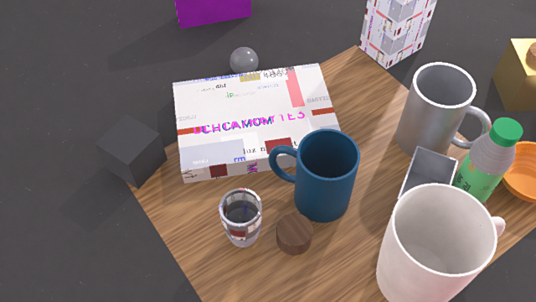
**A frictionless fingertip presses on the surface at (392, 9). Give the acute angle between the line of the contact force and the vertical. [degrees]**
90 deg

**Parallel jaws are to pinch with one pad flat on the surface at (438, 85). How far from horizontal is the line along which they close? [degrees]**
0 deg

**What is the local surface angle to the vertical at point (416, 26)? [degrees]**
0 deg

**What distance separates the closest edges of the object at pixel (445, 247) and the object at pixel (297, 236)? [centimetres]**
7.8 cm

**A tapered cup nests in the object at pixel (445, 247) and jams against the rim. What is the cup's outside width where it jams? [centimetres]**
9.3 cm

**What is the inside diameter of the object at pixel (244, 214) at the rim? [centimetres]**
4.2 cm

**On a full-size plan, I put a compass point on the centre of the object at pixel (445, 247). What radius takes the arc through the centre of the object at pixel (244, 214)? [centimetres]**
20.4 cm

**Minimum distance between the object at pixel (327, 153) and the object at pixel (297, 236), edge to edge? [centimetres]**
1.1 cm

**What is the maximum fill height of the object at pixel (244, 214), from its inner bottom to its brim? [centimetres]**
6.4 cm

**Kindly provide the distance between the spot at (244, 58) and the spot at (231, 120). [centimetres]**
11.0 cm

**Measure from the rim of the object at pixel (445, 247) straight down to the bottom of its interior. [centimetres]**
12.5 cm

